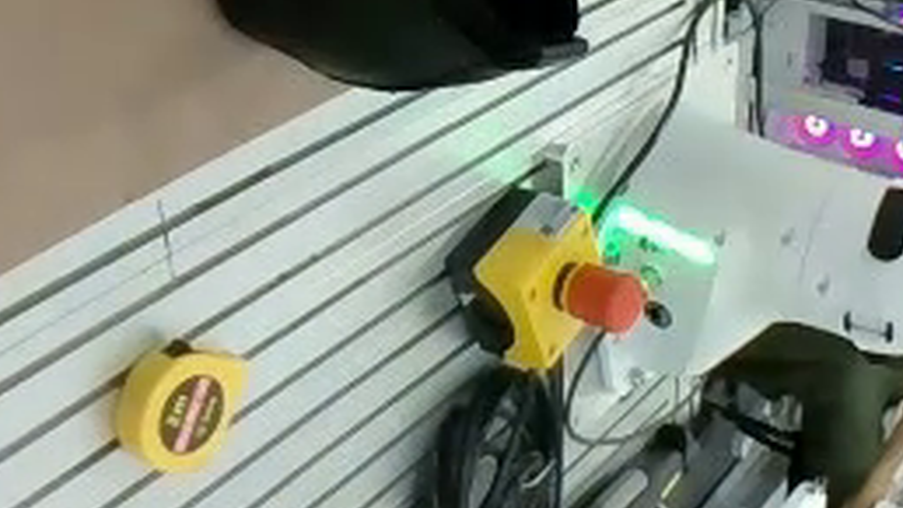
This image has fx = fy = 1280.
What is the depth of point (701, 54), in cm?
93.8
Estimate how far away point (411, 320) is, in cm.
73.9
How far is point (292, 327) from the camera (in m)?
0.65
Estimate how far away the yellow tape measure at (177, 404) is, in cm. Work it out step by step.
Actual size: about 5.8 cm
Edge pixels: (157, 466), (197, 347)
Size in pixels = sqrt((197 - 157)^2 + (466 - 347)^2) = 126 px
Depth = focal length * actual size / size in pixels = 1280 * 5.8 / 126 = 58.9 cm
